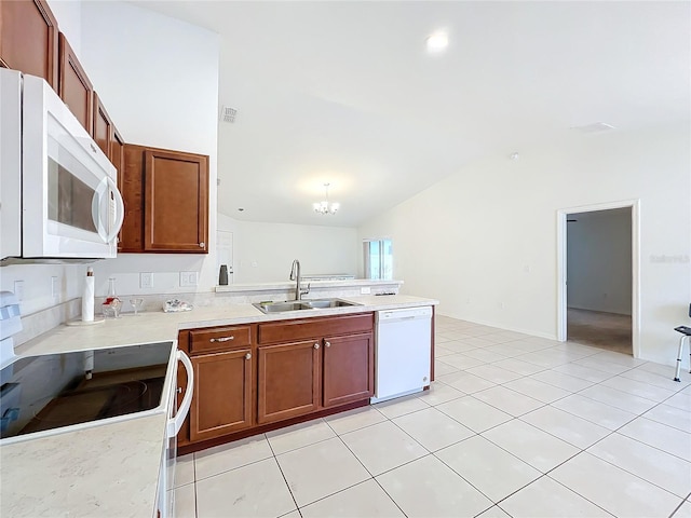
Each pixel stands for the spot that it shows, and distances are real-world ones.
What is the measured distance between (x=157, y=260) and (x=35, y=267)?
854 mm

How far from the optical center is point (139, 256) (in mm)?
2344

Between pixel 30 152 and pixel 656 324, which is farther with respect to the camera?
pixel 656 324

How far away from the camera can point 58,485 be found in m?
0.57

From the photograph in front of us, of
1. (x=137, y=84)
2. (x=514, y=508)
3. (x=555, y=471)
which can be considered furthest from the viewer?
(x=137, y=84)

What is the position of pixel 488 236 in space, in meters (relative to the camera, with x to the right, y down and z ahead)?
(2.71, -0.42, 5.68)

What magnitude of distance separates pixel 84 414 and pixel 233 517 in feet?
3.58

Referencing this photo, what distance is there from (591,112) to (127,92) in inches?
179

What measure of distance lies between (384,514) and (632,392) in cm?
296

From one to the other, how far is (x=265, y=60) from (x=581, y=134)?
423cm

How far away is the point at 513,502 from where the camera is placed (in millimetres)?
1608

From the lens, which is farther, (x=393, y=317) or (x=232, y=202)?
(x=232, y=202)

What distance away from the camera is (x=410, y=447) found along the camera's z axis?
2.07 meters

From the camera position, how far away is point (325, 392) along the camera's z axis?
2.37 metres

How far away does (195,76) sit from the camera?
8.41 feet

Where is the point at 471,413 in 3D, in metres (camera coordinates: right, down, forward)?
(1.06, 1.30, 2.52)

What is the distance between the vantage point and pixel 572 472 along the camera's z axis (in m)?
1.83

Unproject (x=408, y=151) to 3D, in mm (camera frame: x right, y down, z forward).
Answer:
(1150, -1957, 5461)

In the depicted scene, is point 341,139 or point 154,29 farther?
point 341,139

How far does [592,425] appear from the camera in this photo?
2352mm

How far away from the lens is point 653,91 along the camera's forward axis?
2.87 meters

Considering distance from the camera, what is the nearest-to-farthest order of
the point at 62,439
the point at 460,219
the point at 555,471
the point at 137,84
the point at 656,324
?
the point at 62,439 → the point at 555,471 → the point at 137,84 → the point at 656,324 → the point at 460,219

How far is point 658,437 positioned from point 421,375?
5.60 feet
